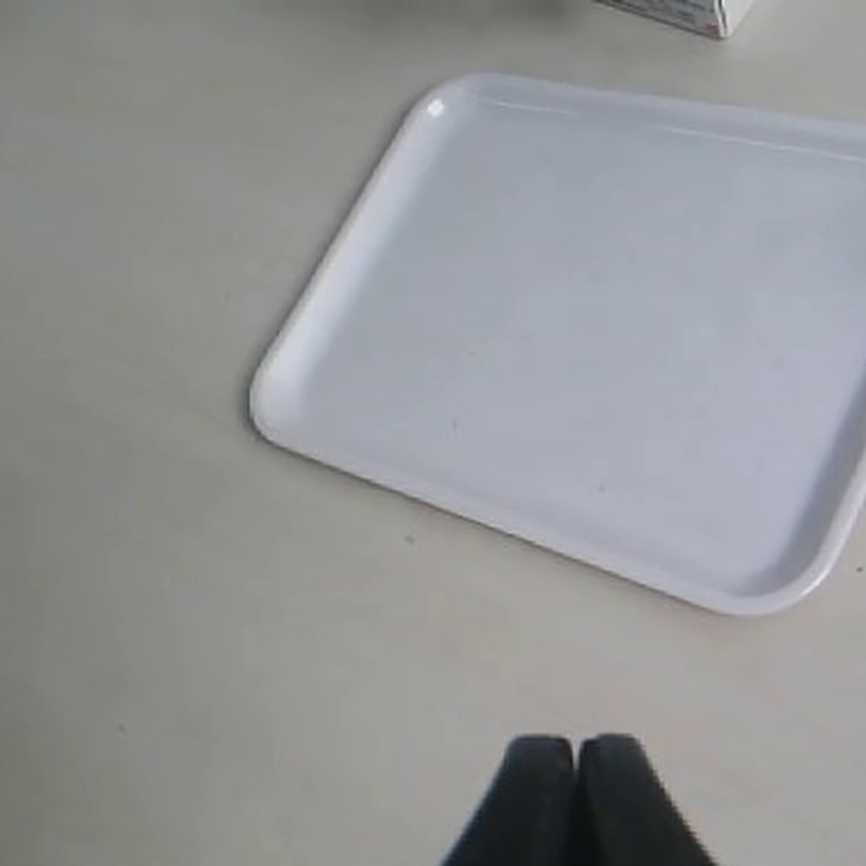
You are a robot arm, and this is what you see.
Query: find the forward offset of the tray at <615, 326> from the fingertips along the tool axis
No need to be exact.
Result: 34 cm
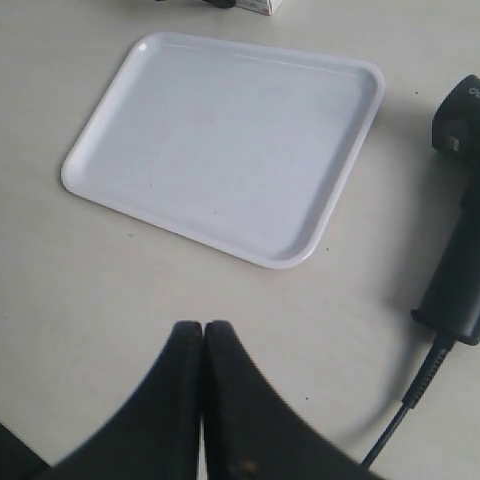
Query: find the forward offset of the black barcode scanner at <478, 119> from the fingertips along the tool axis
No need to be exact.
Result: 20 cm
